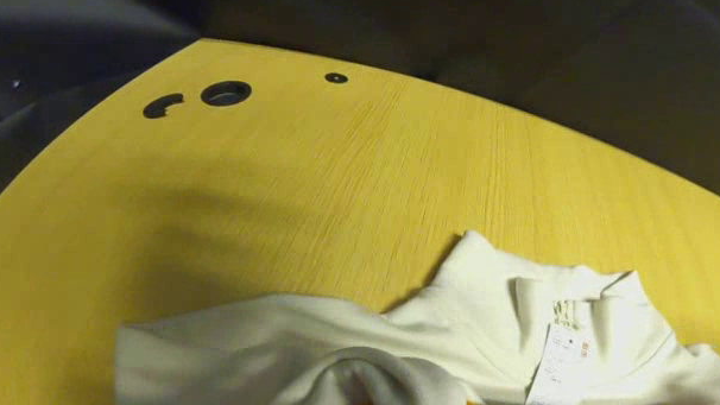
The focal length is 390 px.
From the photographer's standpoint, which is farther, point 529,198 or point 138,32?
point 138,32

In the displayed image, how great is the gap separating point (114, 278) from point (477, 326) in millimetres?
231

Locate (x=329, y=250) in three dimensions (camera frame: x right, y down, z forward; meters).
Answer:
(-0.020, 0.034, 0.243)

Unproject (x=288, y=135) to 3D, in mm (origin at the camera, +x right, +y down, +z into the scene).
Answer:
(-62, -64, 318)

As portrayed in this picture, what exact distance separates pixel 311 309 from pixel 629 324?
0.21 m

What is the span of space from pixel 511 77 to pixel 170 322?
0.38 m

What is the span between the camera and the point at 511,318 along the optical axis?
0.21 metres

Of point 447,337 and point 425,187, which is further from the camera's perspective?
point 425,187

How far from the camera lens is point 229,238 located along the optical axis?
0.24m

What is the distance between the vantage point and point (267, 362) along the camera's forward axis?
165mm

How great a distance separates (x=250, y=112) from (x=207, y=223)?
143 mm

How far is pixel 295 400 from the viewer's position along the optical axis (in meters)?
0.14

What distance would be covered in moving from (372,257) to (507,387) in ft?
0.41

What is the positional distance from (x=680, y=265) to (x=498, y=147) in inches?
8.99

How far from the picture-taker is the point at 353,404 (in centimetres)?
12.3

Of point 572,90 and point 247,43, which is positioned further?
point 247,43

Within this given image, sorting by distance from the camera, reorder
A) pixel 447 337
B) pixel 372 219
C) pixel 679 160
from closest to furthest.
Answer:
pixel 447 337
pixel 372 219
pixel 679 160

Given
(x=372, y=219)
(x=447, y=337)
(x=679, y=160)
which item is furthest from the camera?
(x=679, y=160)

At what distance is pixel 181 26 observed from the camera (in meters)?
0.41

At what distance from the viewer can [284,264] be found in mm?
231

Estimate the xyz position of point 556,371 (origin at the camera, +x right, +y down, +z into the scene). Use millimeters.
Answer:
(112, 112, 180)

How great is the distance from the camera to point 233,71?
38.4 centimetres

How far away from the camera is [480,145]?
33.8 cm
